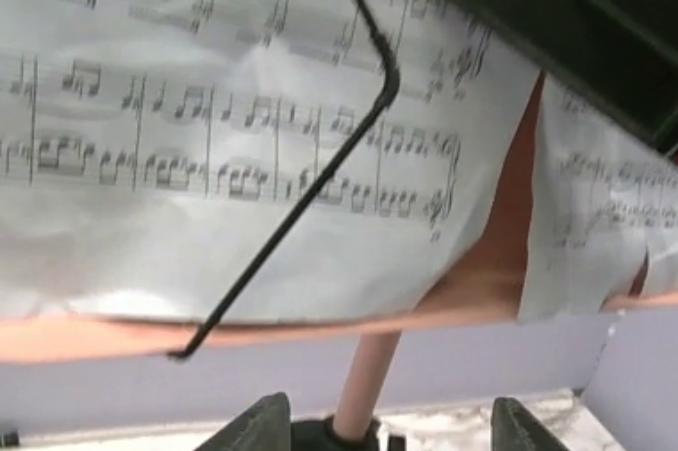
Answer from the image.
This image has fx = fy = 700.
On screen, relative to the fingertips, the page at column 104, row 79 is higher.
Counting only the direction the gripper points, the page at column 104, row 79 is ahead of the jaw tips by 6.7 cm.
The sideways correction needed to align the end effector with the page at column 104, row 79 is 6.8 cm left.
